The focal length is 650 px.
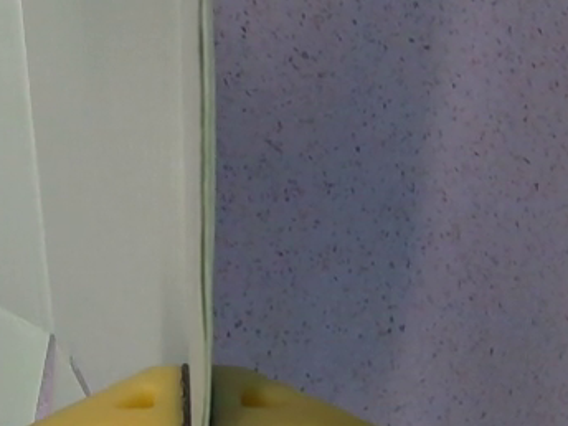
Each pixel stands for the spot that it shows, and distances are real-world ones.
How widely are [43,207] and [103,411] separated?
115mm

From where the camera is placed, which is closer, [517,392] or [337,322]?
[337,322]

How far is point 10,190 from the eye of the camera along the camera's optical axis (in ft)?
0.612

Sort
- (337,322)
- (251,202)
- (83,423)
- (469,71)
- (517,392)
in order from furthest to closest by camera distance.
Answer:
(517,392), (469,71), (337,322), (251,202), (83,423)

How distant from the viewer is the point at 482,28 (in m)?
0.422

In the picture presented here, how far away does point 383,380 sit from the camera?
1.315 ft

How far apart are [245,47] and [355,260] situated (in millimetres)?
138

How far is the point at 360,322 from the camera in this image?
0.391 m

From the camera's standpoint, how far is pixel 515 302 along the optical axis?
0.443 metres

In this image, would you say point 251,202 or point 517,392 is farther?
point 517,392

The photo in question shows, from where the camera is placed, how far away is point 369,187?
0.390 meters

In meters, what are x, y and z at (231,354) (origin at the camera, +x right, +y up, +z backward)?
(-0.029, -0.076, -0.356)

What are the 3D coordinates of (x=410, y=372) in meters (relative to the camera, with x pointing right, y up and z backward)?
(0.074, -0.094, -0.409)

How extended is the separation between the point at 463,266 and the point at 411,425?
0.330 feet

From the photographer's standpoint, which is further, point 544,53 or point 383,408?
point 544,53

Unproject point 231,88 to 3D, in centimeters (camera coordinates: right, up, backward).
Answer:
(-2.9, 6.8, -34.8)

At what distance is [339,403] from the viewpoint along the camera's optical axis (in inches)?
15.26

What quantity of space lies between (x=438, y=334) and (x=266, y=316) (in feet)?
0.382

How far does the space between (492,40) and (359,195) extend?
14.0 cm

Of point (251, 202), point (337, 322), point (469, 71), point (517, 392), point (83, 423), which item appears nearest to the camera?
point (83, 423)

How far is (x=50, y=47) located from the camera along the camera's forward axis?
0.151 metres

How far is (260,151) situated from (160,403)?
28.4 centimetres

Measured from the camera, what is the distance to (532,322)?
45.0 centimetres
